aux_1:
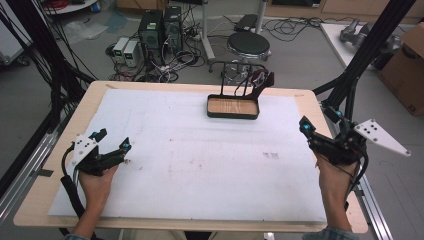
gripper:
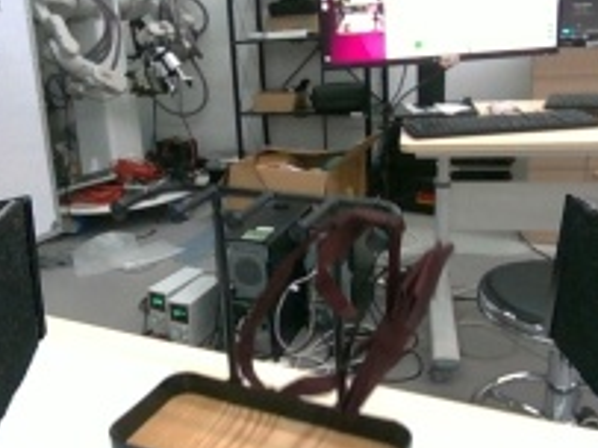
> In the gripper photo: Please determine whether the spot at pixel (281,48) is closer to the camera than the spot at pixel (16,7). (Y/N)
N.
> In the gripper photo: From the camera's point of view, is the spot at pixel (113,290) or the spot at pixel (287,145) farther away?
The spot at pixel (287,145).
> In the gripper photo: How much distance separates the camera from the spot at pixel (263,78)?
3.48 m.
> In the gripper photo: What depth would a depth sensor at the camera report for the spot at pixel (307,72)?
3.38 m.
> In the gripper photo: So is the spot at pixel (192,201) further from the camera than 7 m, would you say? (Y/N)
N.
